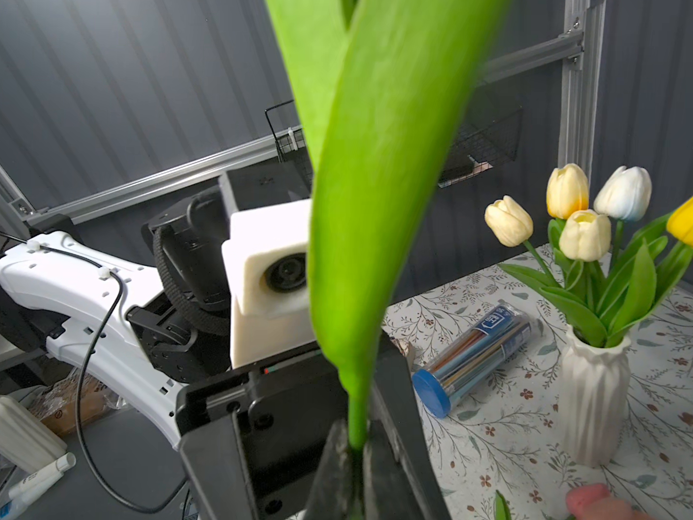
The estimated depth of pixel (577, 39) from the camera is 55 cm.
The z-distance from the camera to pixel (415, 354) is 58 cm.
The distance from the camera to pixel (532, 466) is 40 cm.
As far as I can tell, pixel (72, 324) is 37 cm from the camera.
